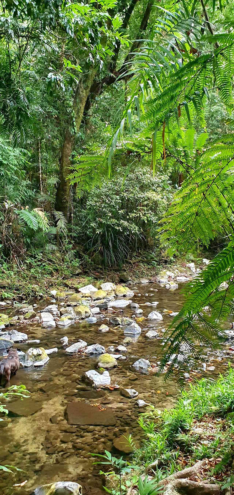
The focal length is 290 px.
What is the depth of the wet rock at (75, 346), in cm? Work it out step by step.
Endpoints: (66, 353), (86, 343)
Actual size ≈ 30.6 cm
Size in the image = sqrt((86 - 66)^2 + (353 - 343)^2) = 22 px
Distance from the camera = focal length * actual size / size in the image = 290 * 30.6 / 22 = 403.4 cm
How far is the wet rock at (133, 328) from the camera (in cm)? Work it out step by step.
Endpoints: (123, 331), (141, 331)
Actual size ≈ 26.8 cm
Size in the image = 141 - 123 = 18 px
Distance from the camera = focal length * actual size / size in the image = 290 * 26.8 / 18 = 431.8 cm
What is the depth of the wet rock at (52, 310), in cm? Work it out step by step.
Endpoints: (41, 310), (58, 310)
Actual size ≈ 31.9 cm
Size in the image = 58 - 41 = 17 px
Distance from the camera = focal length * actual size / size in the image = 290 * 31.9 / 17 = 544.2 cm
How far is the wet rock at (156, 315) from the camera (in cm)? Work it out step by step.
Endpoints: (147, 316), (162, 317)
Actual size ≈ 25.9 cm
Size in the image = sqrt((162 - 147)^2 + (317 - 316)^2) = 15 px
Distance from the camera = focal length * actual size / size in the image = 290 * 25.9 / 15 = 500.7 cm
